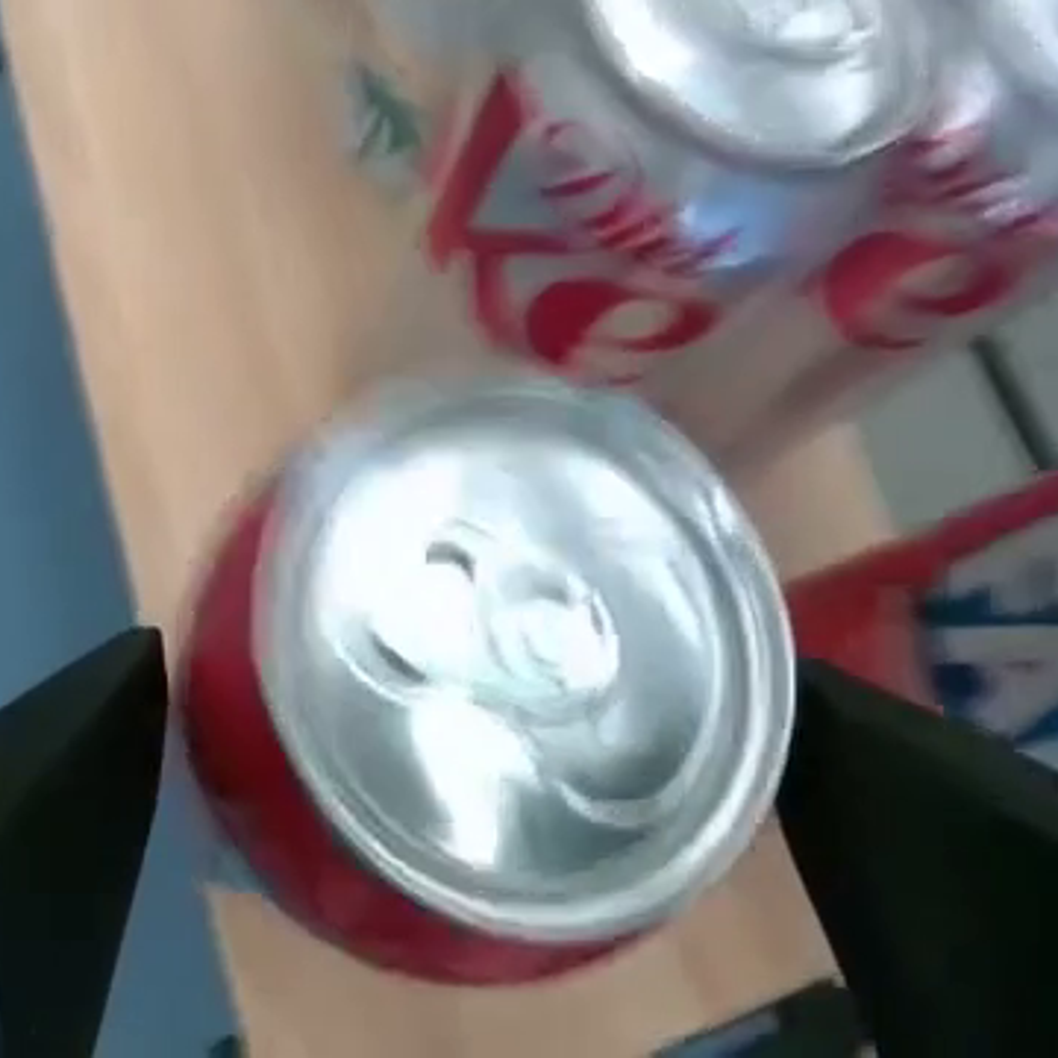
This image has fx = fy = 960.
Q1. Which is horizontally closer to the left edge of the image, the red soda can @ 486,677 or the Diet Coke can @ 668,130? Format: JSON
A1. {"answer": "the red soda can"}

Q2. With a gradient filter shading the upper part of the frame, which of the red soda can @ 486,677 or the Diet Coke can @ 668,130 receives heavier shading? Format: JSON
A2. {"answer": "the Diet Coke can"}

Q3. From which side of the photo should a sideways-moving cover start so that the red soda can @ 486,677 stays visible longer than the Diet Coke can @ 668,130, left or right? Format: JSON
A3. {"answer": "right"}

